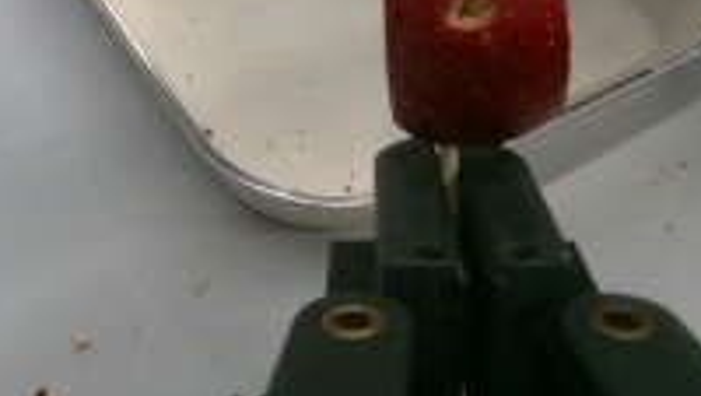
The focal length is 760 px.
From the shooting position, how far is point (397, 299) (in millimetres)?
77

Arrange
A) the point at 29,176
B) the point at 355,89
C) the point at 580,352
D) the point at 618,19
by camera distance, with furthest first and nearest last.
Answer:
the point at 618,19 → the point at 355,89 → the point at 29,176 → the point at 580,352

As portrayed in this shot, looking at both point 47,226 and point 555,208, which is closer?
point 47,226

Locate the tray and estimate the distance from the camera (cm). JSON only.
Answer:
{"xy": [152, 71], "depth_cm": 15.1}

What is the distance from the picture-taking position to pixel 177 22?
0.184 m

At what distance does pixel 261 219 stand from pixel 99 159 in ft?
0.119

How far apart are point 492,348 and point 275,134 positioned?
102 millimetres

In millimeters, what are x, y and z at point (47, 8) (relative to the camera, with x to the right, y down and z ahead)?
(-74, -46, 184)

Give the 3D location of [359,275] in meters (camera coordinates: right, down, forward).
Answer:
(0.001, 0.008, 0.085)

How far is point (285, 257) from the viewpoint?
15.3 cm

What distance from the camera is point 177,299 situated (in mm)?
144

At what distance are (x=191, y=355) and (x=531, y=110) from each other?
7.9cm

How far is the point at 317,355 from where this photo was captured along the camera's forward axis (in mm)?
67

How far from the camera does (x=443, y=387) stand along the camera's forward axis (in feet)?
0.257

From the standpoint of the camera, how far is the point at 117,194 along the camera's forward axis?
0.510ft

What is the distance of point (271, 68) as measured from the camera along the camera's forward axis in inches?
7.06
